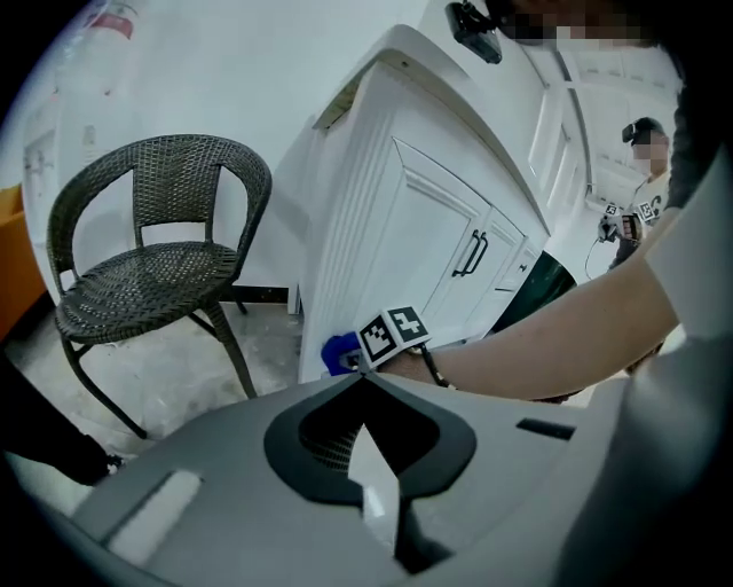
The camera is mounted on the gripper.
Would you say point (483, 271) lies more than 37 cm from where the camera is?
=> Yep
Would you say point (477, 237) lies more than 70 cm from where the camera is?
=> Nope
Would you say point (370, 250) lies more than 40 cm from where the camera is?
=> Nope
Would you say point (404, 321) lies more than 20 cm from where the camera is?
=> Yep
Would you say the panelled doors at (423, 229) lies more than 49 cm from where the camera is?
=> Nope
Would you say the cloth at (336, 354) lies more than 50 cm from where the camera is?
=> Nope
